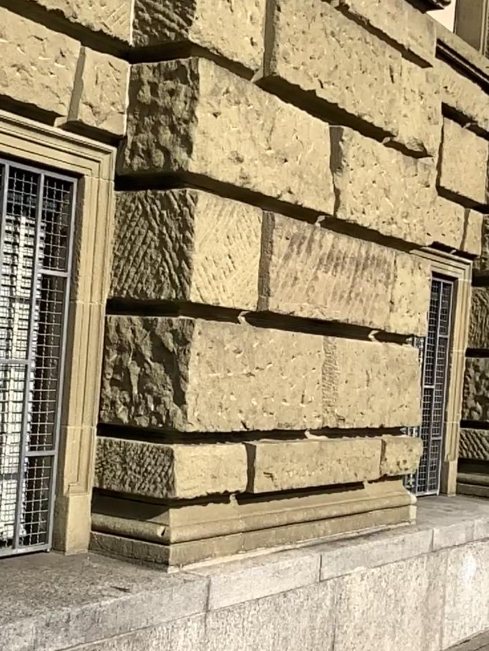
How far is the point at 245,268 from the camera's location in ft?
15.4

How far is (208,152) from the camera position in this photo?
4.61 meters

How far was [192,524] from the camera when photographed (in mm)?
4530

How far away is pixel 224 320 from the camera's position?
463 cm

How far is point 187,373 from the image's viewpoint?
14.7 ft

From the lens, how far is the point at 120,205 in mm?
4457

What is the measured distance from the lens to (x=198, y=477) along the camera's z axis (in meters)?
4.53

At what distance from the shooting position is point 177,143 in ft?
15.0
